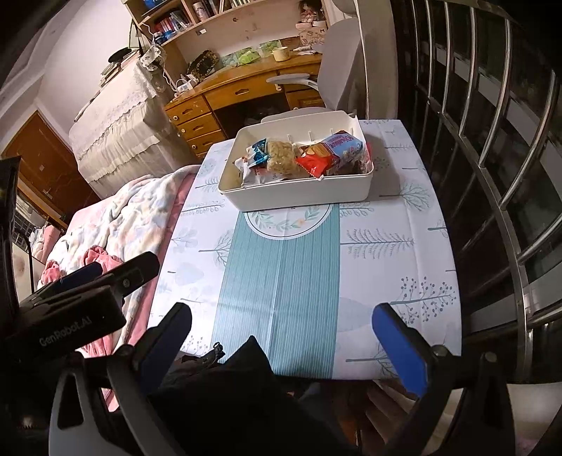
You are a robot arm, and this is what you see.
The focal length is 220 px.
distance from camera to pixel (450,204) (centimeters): 49.6
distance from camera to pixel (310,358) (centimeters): 31.7
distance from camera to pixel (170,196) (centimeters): 79.2
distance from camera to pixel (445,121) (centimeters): 41.8
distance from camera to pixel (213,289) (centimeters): 42.7
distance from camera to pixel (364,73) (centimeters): 49.6
